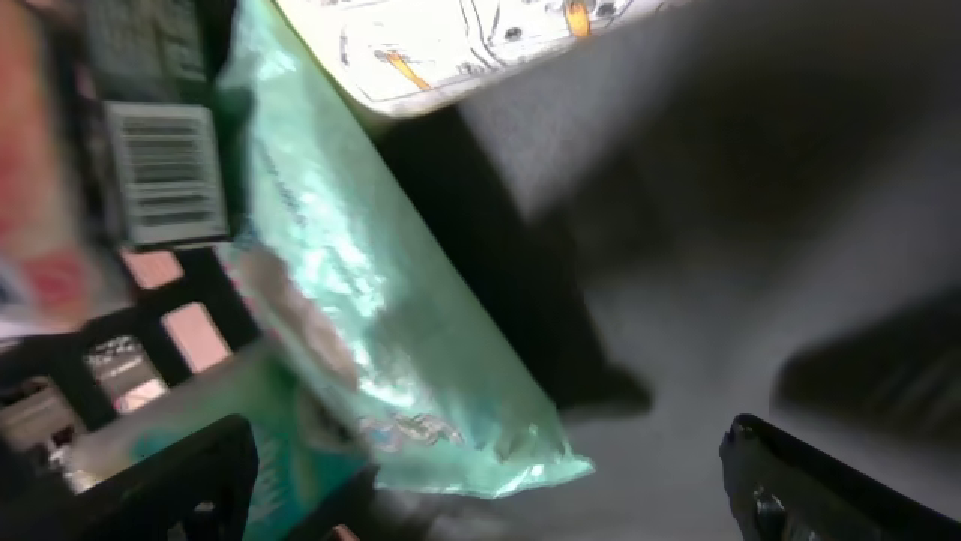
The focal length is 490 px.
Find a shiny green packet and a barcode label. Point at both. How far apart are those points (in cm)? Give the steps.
Shiny green packet: at (392, 331), depth ~ 10.3 cm
Barcode label: at (167, 173), depth ~ 11.0 cm
Offset in the image plane ~ 6.3 cm
Depth offset = 11.0 - 10.3 = 0.7 cm
Distance = sqrt(offset in the image plane**2 + depth offset**2) = sqrt(6.3**2 + 0.7**2) = 6.3 cm
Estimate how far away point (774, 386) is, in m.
0.10
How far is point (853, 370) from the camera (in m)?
0.09
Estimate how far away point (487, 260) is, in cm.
12.0
